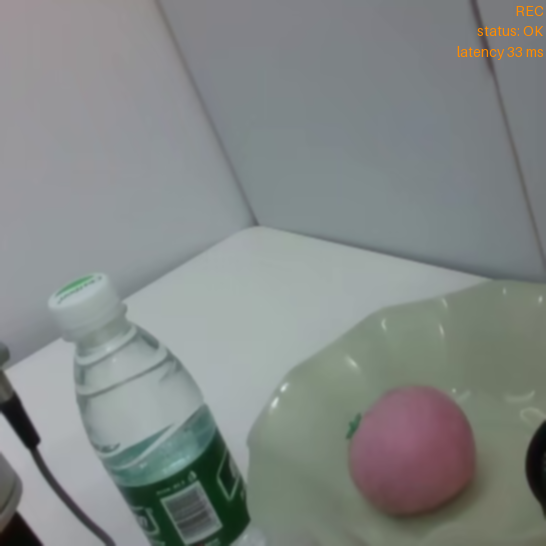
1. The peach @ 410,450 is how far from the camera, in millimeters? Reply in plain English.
Somewhere near 419 mm.
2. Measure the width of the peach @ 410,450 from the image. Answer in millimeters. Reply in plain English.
Around 66 mm across.
